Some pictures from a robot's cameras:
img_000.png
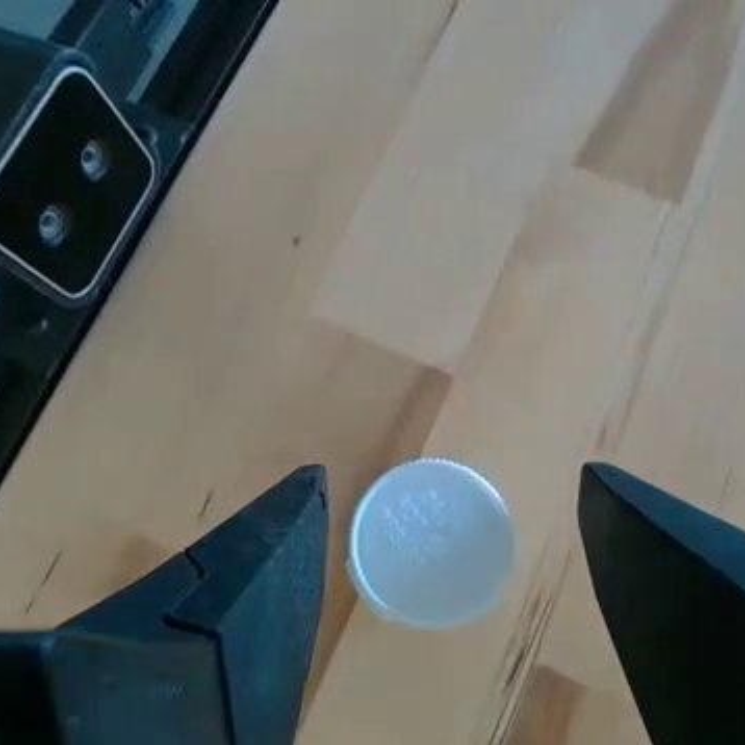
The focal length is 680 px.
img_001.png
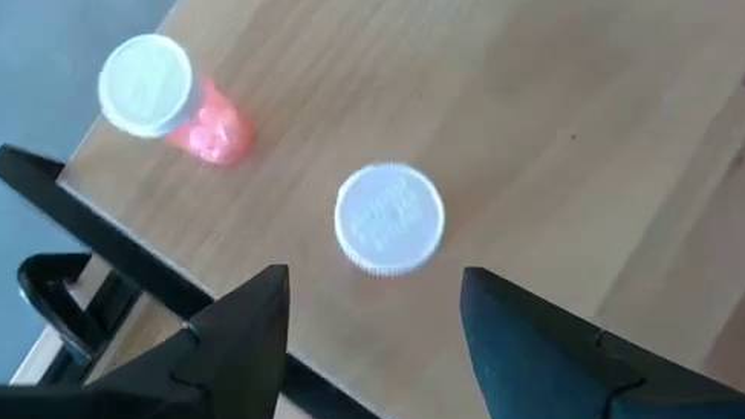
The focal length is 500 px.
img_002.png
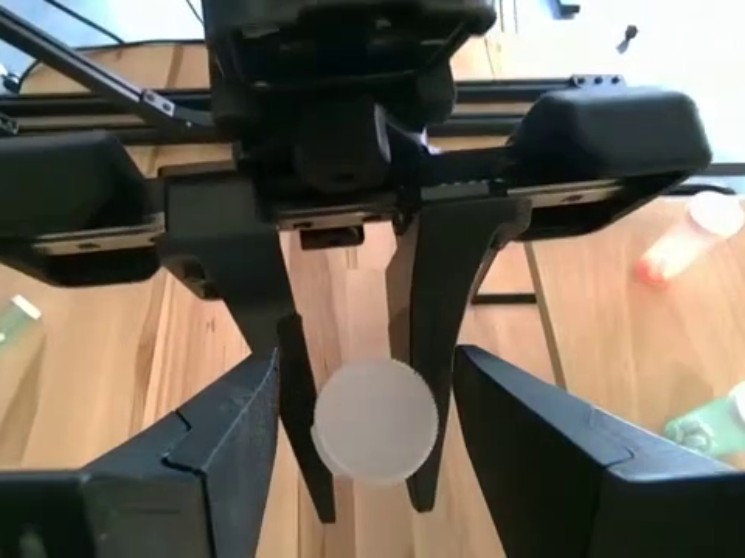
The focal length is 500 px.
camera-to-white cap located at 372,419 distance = 10.4 centimeters
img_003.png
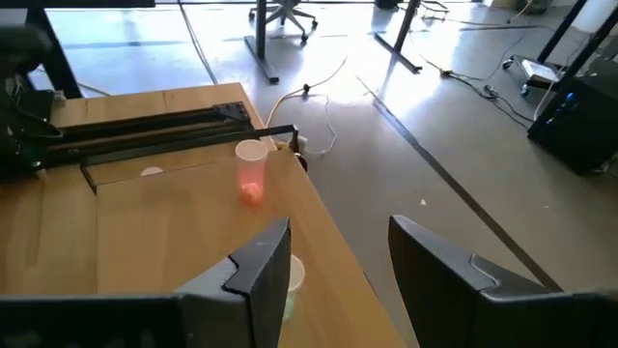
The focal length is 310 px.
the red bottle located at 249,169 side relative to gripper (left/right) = left
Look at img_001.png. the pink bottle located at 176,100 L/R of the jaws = left
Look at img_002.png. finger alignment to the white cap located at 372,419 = left 0.1 centimeters, down 0.8 centimeters
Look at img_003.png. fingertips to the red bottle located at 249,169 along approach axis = 15.8 centimeters
